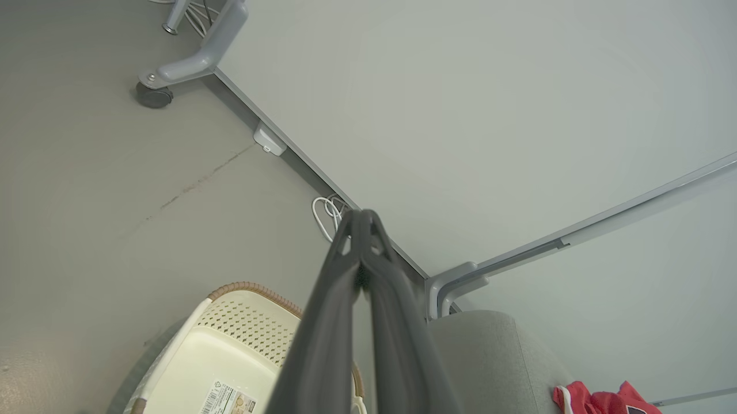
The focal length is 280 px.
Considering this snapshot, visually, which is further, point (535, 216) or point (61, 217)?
point (535, 216)

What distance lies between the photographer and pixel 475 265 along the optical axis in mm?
919

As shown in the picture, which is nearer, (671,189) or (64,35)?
(64,35)

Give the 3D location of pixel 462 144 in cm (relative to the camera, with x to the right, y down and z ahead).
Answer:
(23.8, -13.5, 70.7)

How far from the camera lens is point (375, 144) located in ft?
2.453

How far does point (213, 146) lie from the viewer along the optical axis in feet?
2.205

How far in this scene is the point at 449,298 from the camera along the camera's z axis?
99.8cm

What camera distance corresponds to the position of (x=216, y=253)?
545 mm

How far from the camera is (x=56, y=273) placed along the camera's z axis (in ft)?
1.177

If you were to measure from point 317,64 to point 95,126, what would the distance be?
453mm

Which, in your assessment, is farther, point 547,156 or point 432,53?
point 547,156

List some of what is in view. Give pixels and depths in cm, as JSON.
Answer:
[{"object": "clothing", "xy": [599, 399], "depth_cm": 48.9}]

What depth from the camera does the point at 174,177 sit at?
55.8cm

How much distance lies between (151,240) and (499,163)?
0.767 meters

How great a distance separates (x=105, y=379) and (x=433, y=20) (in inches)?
31.65

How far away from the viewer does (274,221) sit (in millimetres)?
696

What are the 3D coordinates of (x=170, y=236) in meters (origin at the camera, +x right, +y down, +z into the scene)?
(-0.354, 0.070, 0.497)

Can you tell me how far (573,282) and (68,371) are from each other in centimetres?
117.2
